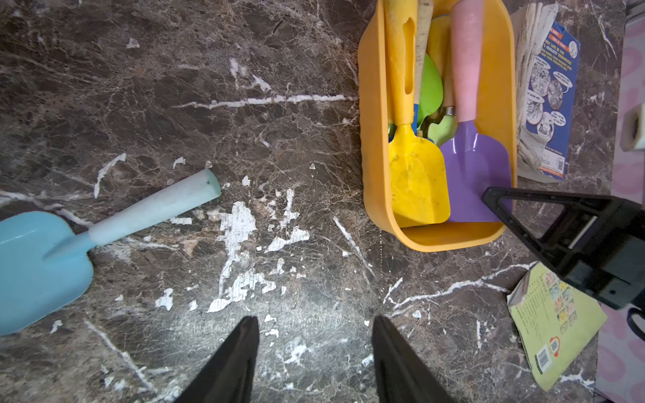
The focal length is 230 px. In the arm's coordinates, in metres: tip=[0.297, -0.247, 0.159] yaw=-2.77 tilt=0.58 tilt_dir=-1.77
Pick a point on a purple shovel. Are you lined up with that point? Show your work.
Purple shovel: pixel (475, 155)
Where the gripper would land: (267, 253)
Offset right in the picture ≈ 0.214 m
Offset up in the picture ≈ 0.097 m
Picture right, in the arm's axes = (cos(yaw), sin(yaw)) = (cos(-2.77), sin(-2.77)) = (-0.932, -0.363)
Picture up, in the arm's axes = (-sin(yaw), cos(yaw)) = (0.363, -0.932)
Move = offset right × picture right + offset up × picture up = 0.214 × (-0.932, -0.363) + 0.097 × (0.363, -0.932) = (-0.164, -0.168) m
Goal = tip + move = (0.297, -0.247) + (-0.164, -0.168) = (0.133, -0.415) m
Distance to move = √((-0.164)² + (-0.168)²) = 0.235 m
Lined up (within 0.02 m)? 0.235 ≥ 0.02, so no
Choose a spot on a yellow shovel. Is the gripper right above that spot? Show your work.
Yellow shovel: pixel (417, 165)
Where the gripper would land: (267, 253)
Offset right in the picture ≈ 0.151 m
Offset up in the picture ≈ 0.086 m
Picture right, in the arm's axes = (cos(yaw), sin(yaw)) = (cos(-2.77), sin(-2.77)) = (-0.932, -0.363)
Picture up, in the arm's axes = (-sin(yaw), cos(yaw)) = (0.363, -0.932)
Move = offset right × picture right + offset up × picture up = 0.151 × (-0.932, -0.363) + 0.086 × (0.363, -0.932) = (-0.110, -0.135) m
Goal = tip + move = (0.297, -0.247) + (-0.110, -0.135) = (0.187, -0.382) m
Distance to move = √((-0.110)² + (-0.135)²) = 0.174 m
Lined up (within 0.02 m)? 0.174 ≥ 0.02, so no
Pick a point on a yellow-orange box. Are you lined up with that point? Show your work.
Yellow-orange box: pixel (448, 235)
Where the gripper would land: (267, 253)
Offset right in the picture ≈ 0.179 m
Offset up in the picture ≈ 0.017 m
Picture right, in the arm's axes = (cos(yaw), sin(yaw)) = (cos(-2.77), sin(-2.77)) = (-0.932, -0.363)
Picture up, in the arm's axes = (-sin(yaw), cos(yaw)) = (0.363, -0.932)
Move = offset right × picture right + offset up × picture up = 0.179 × (-0.932, -0.363) + 0.017 × (0.363, -0.932) = (-0.161, -0.081) m
Goal = tip + move = (0.297, -0.247) + (-0.161, -0.081) = (0.136, -0.328) m
Distance to move = √((-0.161)² + (-0.081)²) = 0.180 m
Lined up (within 0.02 m)? 0.180 ≥ 0.02, so no
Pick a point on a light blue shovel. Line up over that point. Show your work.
Light blue shovel: pixel (48, 272)
Where the gripper would land: (267, 253)
Offset right in the picture ≈ -0.170 m
Offset up in the picture ≈ -0.001 m
Picture right, in the arm's axes = (cos(yaw), sin(yaw)) = (cos(-2.77), sin(-2.77)) = (-0.932, -0.363)
Picture up, in the arm's axes = (-sin(yaw), cos(yaw)) = (0.363, -0.932)
Move = offset right × picture right + offset up × picture up = -0.170 × (-0.932, -0.363) + (-0.001) × (0.363, -0.932) = (0.158, 0.063) m
Goal = tip + move = (0.297, -0.247) + (0.158, 0.063) = (0.455, -0.184) m
Distance to move = √(0.158² + 0.063²) = 0.170 m
Lined up before moving (within 0.02 m)? 0.170 ≥ 0.02, so no
